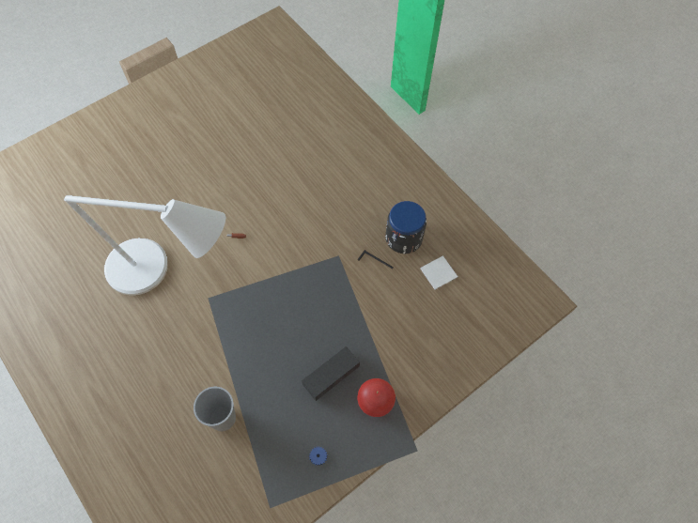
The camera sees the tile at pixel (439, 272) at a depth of 1.44 m.
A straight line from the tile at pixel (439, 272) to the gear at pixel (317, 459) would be 0.49 m long.
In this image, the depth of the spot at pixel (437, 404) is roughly 1.32 m.
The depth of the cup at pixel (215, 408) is 1.30 m.
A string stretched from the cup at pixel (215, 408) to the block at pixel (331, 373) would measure 0.25 m.
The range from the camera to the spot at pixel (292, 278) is 1.44 m.
